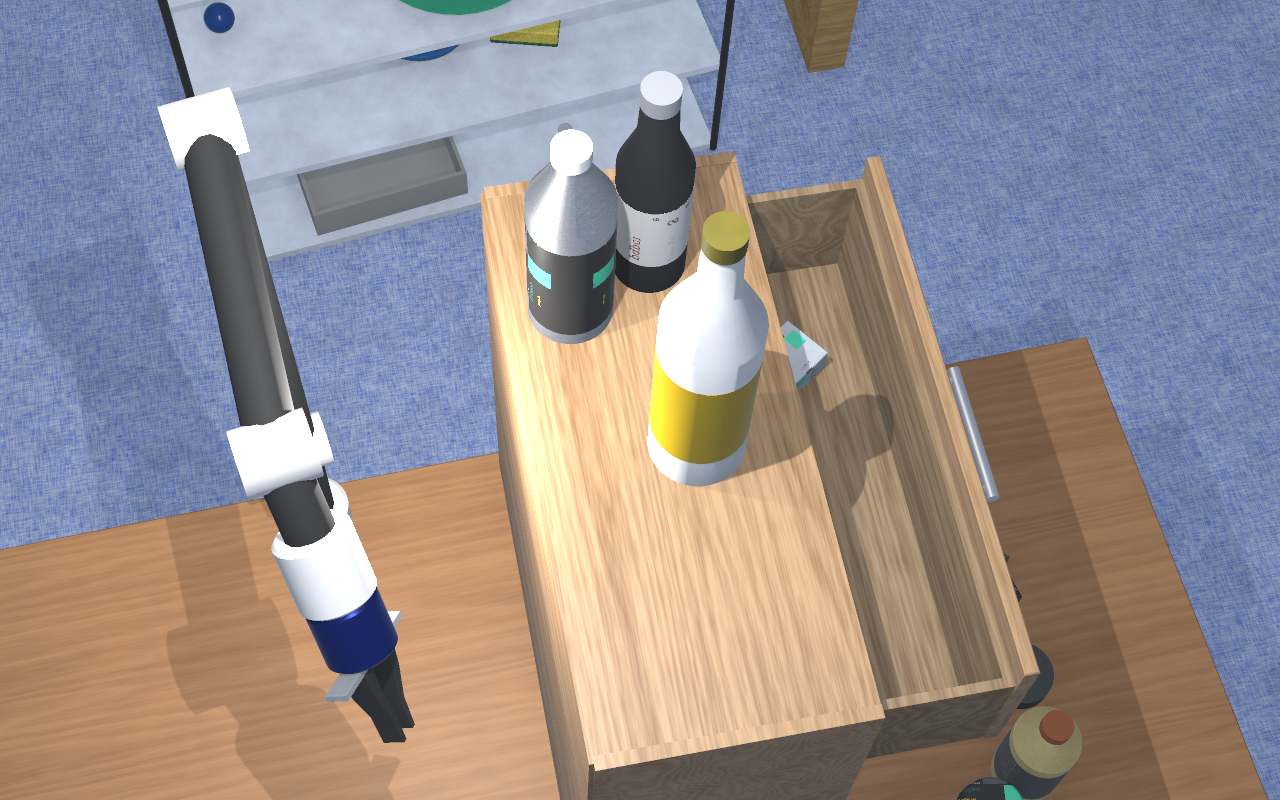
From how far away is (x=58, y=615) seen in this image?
6.291 ft

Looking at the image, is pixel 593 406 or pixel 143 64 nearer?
pixel 593 406

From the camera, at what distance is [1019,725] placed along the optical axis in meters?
1.79

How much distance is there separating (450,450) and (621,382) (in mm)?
1423

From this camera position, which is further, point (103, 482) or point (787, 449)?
point (103, 482)

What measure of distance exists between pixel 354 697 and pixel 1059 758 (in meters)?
0.69

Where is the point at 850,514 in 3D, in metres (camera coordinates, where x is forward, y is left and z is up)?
(1.614, -0.180, -0.098)

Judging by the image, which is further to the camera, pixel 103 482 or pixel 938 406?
pixel 103 482

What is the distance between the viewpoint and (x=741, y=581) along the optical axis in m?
1.40

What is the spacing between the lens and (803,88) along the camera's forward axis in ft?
10.53

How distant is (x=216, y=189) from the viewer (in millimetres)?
1429

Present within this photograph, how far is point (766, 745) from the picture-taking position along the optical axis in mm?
1360

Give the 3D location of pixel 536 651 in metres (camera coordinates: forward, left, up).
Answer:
(1.848, 0.102, -0.247)

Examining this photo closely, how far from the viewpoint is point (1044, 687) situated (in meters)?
1.90

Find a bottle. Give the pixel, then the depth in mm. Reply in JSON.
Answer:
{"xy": [708, 361], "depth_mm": 1268}

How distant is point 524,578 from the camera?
185.6 centimetres

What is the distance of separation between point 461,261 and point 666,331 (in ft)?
5.85

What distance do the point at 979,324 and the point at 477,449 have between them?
0.82 m
